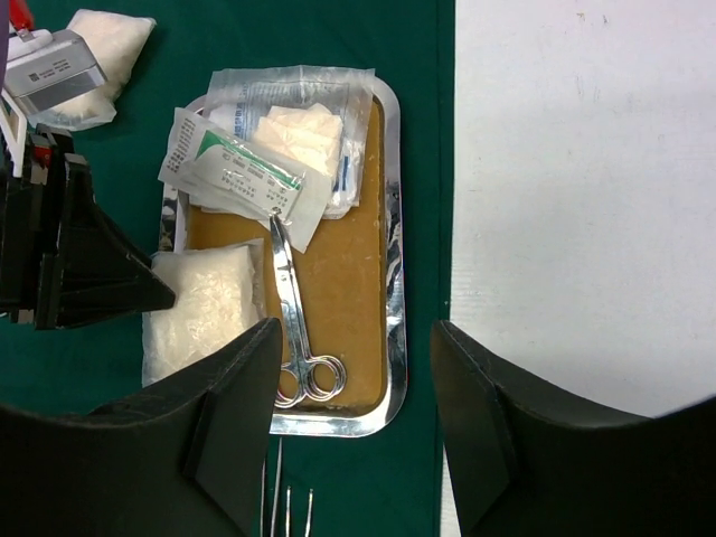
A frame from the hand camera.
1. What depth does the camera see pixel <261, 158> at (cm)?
Pixel <261, 158> sits about 31.2 centimeters away.
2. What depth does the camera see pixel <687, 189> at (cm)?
Pixel <687, 189> sits about 27.2 centimeters away.
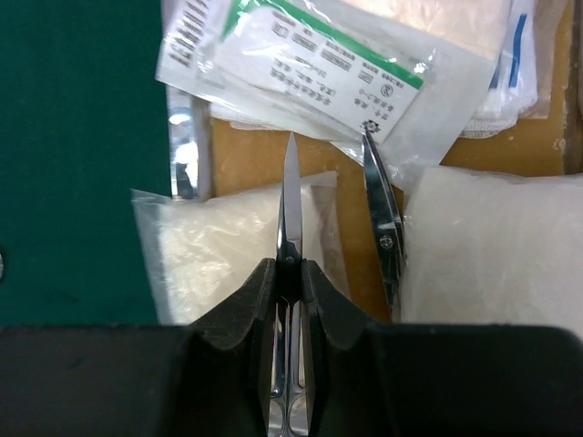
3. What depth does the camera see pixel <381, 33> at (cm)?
Pixel <381, 33> sits about 13.3 centimeters away.
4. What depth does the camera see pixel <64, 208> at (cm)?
Pixel <64, 208> sits about 21.8 centimeters away.
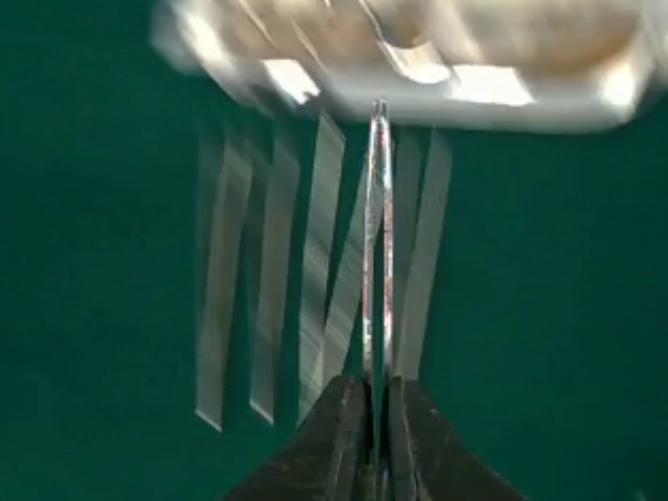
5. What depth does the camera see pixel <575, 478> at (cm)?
Pixel <575, 478> sits about 28.1 centimeters away.
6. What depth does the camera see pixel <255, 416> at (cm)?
Pixel <255, 416> sits about 32.4 centimeters away.
